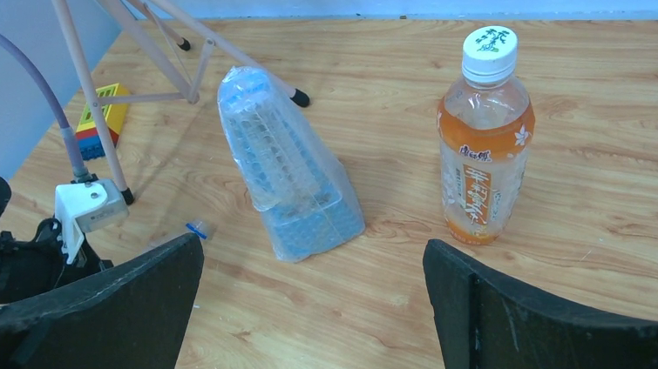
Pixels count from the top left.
Q: Scanning the photo from its right edge to its left, does the centre come before or after the bottle at x=485, y=109?
A: After.
Q: Which way, right or left, is the wrong direction to pan the camera to centre the bottle at x=485, y=109?
A: Left.
Q: From a fixed spot the same distance from both, which of the white cap at x=491, y=43 or the bottle at x=485, y=109 would need more zoom to fill the frame?
A: The white cap.
